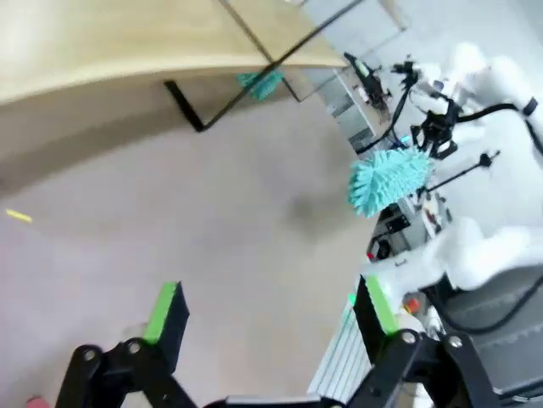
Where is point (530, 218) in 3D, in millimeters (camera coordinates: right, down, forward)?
(2849, 104, 2514)

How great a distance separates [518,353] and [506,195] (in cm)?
189.1

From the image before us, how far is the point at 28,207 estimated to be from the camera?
0.749 feet

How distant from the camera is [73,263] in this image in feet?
0.81

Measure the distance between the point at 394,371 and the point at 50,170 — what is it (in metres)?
0.33

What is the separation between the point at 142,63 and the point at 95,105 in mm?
183

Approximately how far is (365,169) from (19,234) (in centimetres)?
47.5

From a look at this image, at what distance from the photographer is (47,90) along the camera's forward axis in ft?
0.45

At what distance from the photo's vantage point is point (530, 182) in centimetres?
238.6

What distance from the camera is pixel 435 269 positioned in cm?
73.9

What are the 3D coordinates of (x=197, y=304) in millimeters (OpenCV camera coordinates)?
(-84, 109, 330)

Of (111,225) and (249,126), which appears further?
(249,126)

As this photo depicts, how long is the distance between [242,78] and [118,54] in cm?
44.7

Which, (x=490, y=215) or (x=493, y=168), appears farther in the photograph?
(x=490, y=215)

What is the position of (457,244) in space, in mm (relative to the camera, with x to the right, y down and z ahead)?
(478, 92, 686)

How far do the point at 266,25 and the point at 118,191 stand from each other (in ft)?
1.08

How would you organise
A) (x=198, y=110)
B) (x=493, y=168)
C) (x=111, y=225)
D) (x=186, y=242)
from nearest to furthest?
(x=111, y=225) < (x=186, y=242) < (x=198, y=110) < (x=493, y=168)

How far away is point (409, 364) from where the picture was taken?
0.08 m

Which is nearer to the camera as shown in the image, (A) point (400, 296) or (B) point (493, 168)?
(A) point (400, 296)

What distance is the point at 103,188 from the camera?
301 mm

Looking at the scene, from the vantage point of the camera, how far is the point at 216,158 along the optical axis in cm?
45.8

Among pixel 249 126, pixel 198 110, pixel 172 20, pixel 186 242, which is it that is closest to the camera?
pixel 172 20

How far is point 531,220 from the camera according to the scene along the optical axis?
99.28 inches
